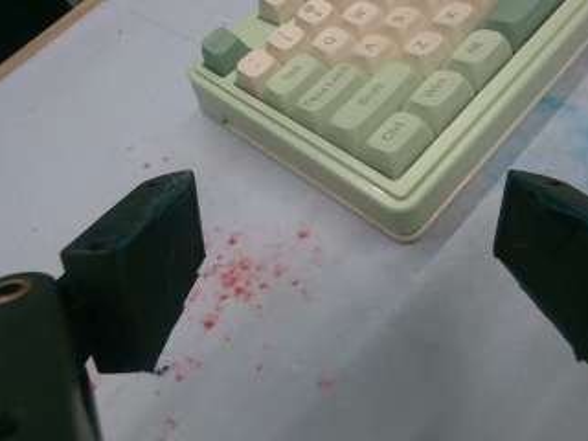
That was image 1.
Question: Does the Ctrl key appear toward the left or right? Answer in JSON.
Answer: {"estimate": "right"}

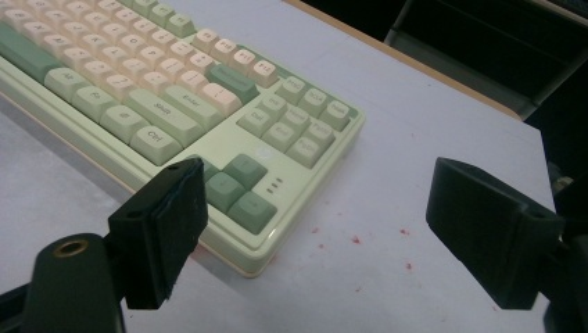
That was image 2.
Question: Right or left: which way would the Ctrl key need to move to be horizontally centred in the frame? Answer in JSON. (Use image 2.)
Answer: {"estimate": "right"}

